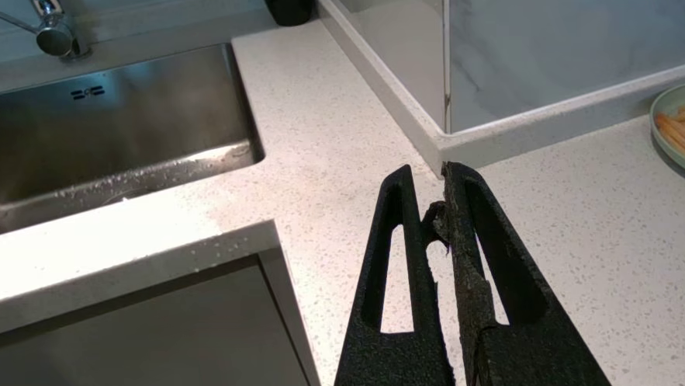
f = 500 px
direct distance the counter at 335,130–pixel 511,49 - 24.1 cm
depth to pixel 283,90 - 72.0 cm
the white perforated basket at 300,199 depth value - can't see any white perforated basket
